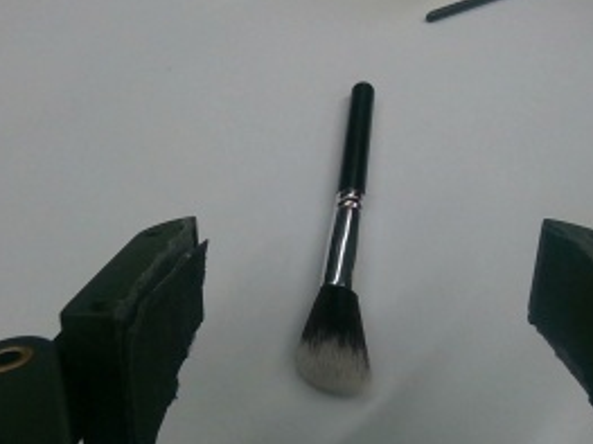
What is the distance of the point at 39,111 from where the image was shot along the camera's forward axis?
0.831ft

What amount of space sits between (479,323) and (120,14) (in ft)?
0.891

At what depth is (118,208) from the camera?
213mm

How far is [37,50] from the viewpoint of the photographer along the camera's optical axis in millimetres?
284

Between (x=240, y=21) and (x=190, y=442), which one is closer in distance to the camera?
(x=190, y=442)

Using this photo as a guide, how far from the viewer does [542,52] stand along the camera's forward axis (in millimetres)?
267

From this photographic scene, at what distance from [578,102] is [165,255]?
0.238m

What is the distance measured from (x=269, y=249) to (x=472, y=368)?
0.286 ft

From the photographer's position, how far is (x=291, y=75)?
10.32 inches

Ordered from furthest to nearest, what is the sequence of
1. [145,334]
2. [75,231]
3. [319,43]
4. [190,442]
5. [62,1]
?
[62,1] > [319,43] > [75,231] > [190,442] > [145,334]

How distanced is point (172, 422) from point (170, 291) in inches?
3.66

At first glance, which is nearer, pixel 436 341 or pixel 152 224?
pixel 436 341

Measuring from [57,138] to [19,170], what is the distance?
0.076ft

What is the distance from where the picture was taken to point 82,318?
2.69 inches

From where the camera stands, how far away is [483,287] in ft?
0.597

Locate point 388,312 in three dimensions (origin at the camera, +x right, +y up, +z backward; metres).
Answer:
(0.034, -0.033, -0.178)

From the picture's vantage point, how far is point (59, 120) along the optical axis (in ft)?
0.814

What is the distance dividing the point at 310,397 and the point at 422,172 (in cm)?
11.1

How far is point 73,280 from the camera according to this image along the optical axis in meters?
0.192

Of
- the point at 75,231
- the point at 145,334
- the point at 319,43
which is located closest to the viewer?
the point at 145,334

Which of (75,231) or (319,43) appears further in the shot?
(319,43)

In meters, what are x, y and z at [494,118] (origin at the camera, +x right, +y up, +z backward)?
(0.098, 0.051, -0.237)

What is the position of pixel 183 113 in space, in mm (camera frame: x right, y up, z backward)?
(-56, 54, -247)
